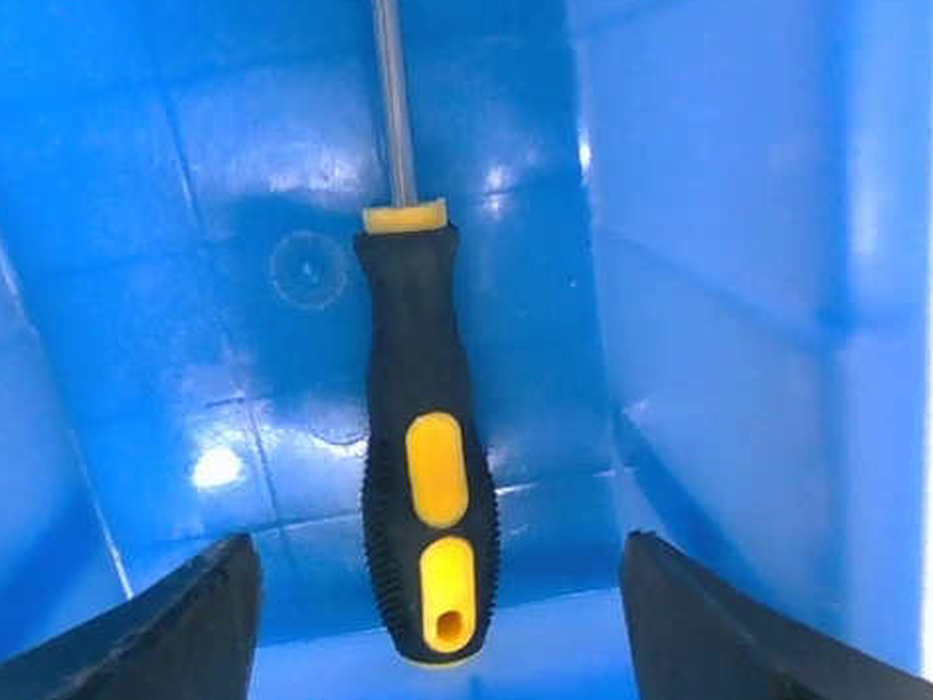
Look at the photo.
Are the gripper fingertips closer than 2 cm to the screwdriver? No
